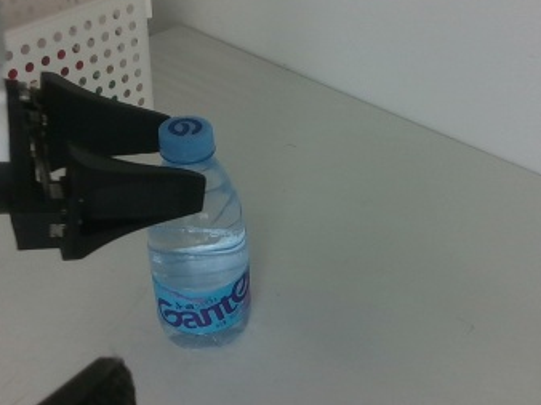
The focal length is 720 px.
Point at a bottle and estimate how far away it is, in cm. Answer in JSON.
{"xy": [199, 253], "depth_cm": 44.1}
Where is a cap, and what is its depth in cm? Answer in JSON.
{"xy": [184, 133], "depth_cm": 41.3}
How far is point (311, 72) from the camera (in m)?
0.811
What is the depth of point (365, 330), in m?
0.526
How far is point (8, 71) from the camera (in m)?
0.577
